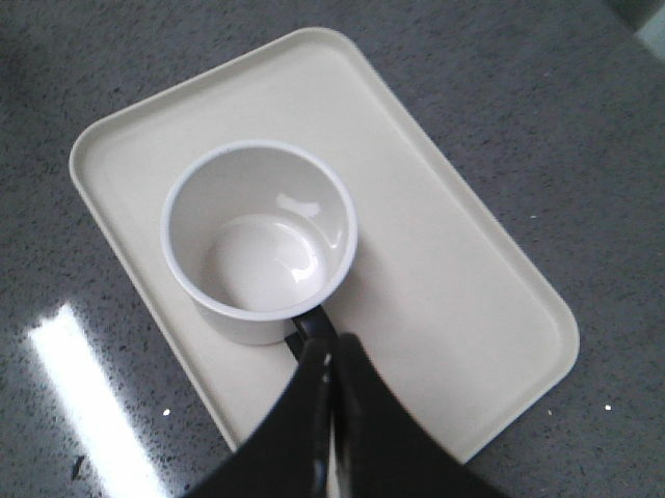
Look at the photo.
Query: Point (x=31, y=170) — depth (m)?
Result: I'd estimate 0.337 metres.
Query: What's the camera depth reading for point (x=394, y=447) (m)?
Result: It's about 0.071 metres away.
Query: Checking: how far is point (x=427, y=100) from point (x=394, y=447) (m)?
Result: Roughly 0.359 metres.
